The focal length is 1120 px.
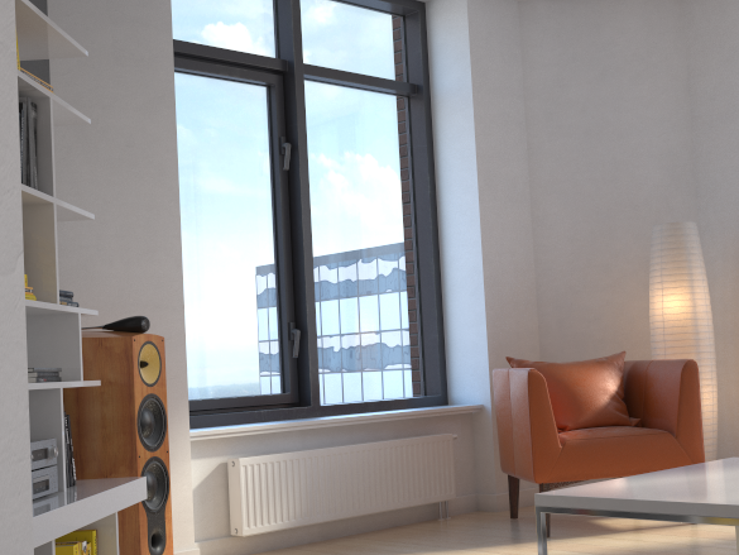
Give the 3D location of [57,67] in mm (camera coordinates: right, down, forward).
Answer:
(-1289, -869, 4752)

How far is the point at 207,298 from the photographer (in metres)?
5.67

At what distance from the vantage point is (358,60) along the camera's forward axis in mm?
6489

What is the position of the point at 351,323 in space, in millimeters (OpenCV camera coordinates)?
(-96, 254, 6264)

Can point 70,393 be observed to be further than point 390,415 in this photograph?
No

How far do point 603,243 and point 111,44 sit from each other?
3114 mm

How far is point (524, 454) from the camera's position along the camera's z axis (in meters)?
5.28

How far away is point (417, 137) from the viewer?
6.67m

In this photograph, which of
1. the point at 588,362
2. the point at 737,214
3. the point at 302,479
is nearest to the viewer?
the point at 302,479

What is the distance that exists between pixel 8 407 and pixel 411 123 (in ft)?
21.0

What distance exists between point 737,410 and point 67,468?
13.3 feet

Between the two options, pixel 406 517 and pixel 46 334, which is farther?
pixel 406 517

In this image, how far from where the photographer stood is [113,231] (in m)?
4.84

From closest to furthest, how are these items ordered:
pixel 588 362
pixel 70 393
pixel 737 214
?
pixel 70 393
pixel 588 362
pixel 737 214

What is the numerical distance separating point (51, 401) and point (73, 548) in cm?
47

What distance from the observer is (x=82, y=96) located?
481 cm

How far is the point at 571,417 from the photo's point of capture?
5.51m

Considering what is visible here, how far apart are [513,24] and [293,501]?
10.4 feet

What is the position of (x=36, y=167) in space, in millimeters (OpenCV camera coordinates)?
(-1071, -353, 3691)

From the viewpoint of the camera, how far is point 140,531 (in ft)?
13.6

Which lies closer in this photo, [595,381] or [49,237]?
[49,237]

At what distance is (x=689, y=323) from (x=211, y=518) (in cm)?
274

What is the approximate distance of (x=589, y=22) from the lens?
6.72m
